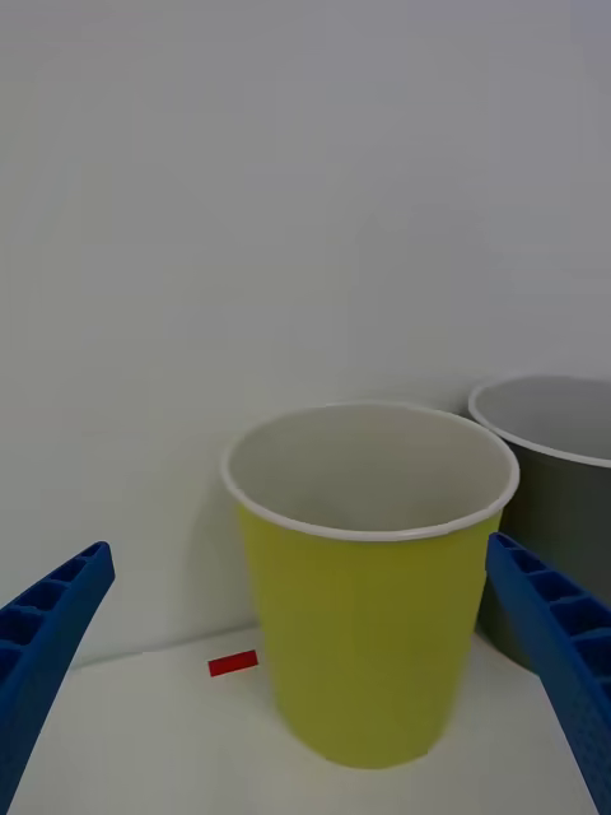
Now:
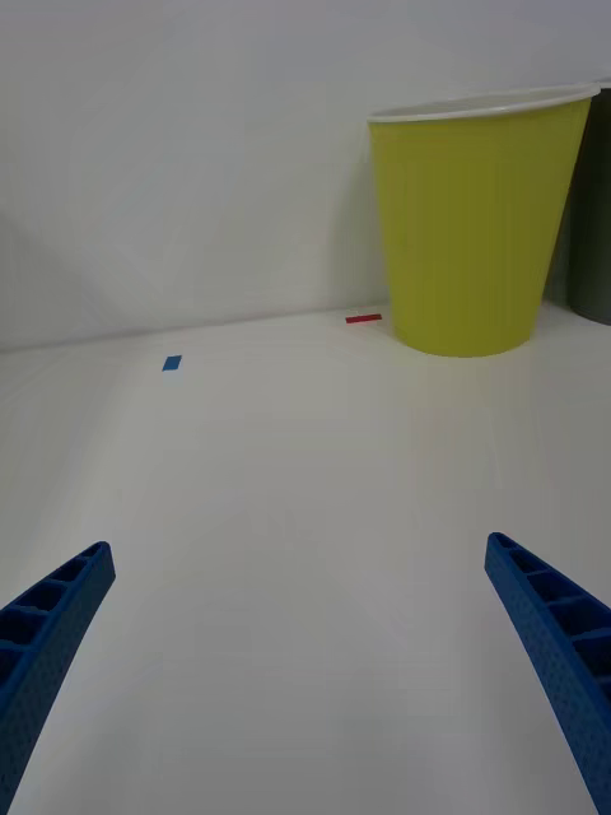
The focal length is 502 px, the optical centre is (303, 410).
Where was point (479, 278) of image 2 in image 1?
[398, 690]
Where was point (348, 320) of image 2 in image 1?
[212, 667]
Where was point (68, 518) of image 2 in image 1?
out of view
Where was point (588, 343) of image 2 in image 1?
[530, 722]
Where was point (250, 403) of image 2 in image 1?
out of view
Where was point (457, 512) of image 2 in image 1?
out of view
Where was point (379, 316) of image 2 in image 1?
[255, 657]
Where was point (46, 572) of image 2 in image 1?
out of view
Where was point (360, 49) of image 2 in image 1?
[219, 353]
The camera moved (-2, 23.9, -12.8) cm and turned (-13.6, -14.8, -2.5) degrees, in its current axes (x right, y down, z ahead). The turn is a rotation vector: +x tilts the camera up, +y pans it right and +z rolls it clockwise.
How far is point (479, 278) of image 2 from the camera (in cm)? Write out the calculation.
Same point in image 1: (398, 690)
Lens distortion: small
Corrected for the turn = (398, 690) rotated by (13.6, 14.8, 2.5) degrees = (516, 571)
Shift in y = 571 - 278 = 293 px
Pixels from centre = 571 - 410 = 161 px
Depth = (focal length · move down - pixels from centre · move ahead) / shift = (502 · 23.9 - 161 · (-12.8)) / 293 = (11997.8 - (-2060.8)) / 293 = 14058.6 / 293 = 48.0 cm
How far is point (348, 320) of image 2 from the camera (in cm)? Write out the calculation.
Same point in image 1: (212, 667)
Lens distortion: small
Corrected for the turn = (212, 667) rotated by (13.6, 14.8, 2.5) degrees = (338, 527)
Shift in y = 527 - 320 = 207 px
Pixels from centre = 527 - 410 = 117 px
Depth = (focal length · move down - pixels from centre · move ahead) / shift = (502 · 23.9 - 117 · (-12.8)) / 207 = (11997.8 - (-1497.6)) / 207 = 13495.4 / 207 = 65.2 cm
